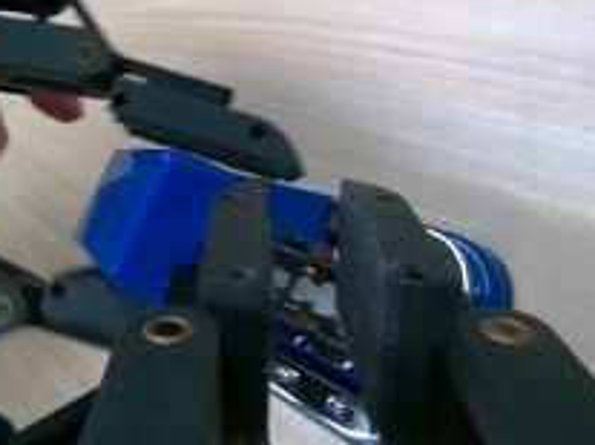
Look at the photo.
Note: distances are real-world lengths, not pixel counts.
Between point column 303, row 124 and point column 383, row 366, the distance is 15.2 centimeters.
The depth of point column 556, row 58 is 17.0 centimeters.
Point column 383, row 366 lies at roughly 6.8 centimeters from the camera.
Of point column 199, row 18 and point column 211, row 325, the one farther from the camera is point column 199, row 18.
From where the picture was taken, point column 521, row 354 is about 6.2 centimeters away.
Of point column 185, row 7 and point column 303, row 124, the lower depth value goes to point column 303, row 124.
A string stretched from point column 185, row 7 to point column 556, row 58 would measure 16.9 centimeters.
